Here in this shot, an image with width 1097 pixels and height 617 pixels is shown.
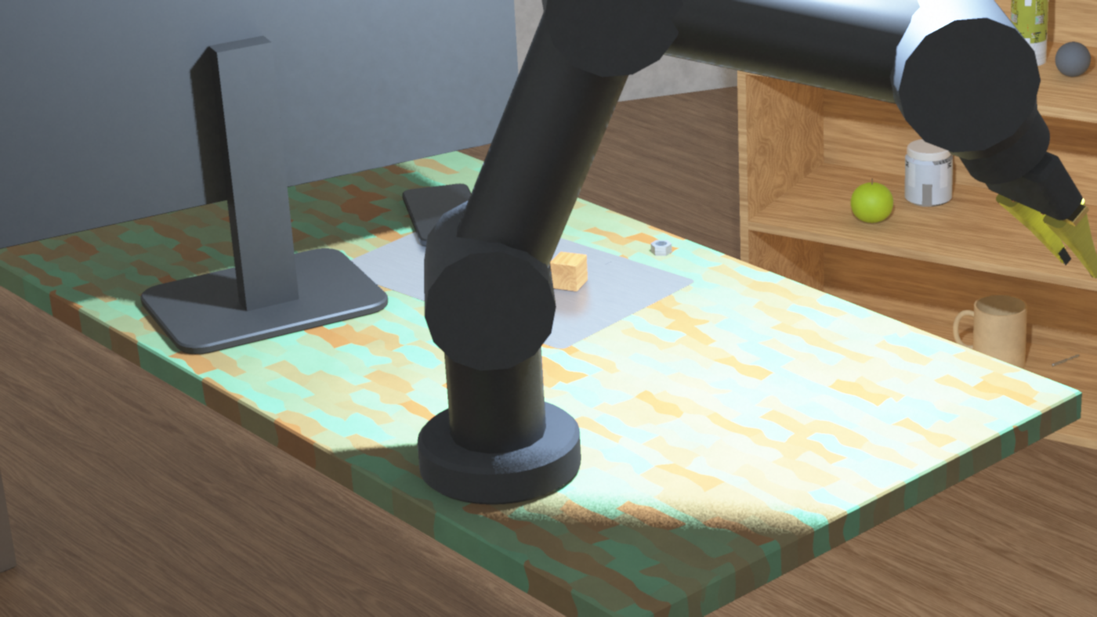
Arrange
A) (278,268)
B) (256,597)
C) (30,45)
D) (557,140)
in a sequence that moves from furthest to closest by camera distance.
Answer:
(256,597) > (278,268) > (30,45) > (557,140)

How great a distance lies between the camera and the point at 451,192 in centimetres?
256.6

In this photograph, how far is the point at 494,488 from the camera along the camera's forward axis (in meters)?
1.925

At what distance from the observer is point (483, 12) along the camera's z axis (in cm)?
232.3

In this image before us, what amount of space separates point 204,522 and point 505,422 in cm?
189.6

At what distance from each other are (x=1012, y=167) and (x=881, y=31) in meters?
0.163

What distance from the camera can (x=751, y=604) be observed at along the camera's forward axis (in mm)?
3429

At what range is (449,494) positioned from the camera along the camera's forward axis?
1.942 m

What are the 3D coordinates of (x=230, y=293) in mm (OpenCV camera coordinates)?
(-322, -15, 2340)

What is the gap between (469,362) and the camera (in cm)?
188.8

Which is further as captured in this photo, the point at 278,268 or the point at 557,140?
the point at 278,268

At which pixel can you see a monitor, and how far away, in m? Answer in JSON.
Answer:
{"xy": [237, 131], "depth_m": 2.223}

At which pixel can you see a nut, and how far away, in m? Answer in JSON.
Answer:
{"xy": [661, 247], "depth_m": 2.391}

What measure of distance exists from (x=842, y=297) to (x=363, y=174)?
183.9 cm

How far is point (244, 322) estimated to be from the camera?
227.4cm

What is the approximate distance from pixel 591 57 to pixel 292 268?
611 mm

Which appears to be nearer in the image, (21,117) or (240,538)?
(21,117)

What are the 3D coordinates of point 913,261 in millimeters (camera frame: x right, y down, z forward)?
(666, -85, 4211)

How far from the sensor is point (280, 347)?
224.0cm
